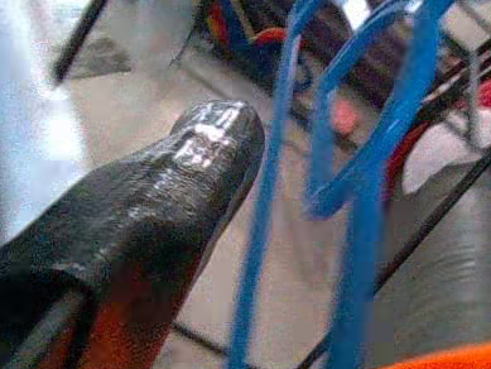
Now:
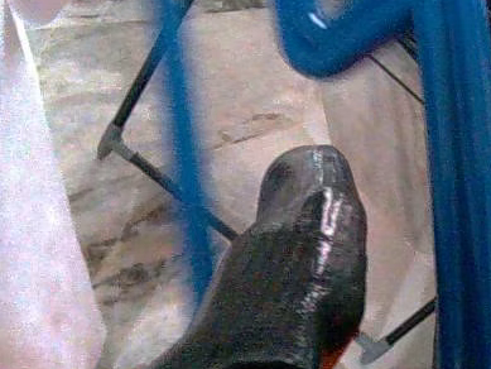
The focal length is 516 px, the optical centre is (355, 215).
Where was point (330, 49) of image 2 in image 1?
moved
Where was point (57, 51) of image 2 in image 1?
out of view
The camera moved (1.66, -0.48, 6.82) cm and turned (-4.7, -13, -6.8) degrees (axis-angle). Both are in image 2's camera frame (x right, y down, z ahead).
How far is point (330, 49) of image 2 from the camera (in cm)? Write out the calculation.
Same point in image 1: it moved, so can't triangulate
Depth by eye ≈ 9.1 cm
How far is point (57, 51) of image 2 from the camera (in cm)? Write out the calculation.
Same point in image 1: out of view, so can't triangulate
Depth by eye ≈ 83.2 cm
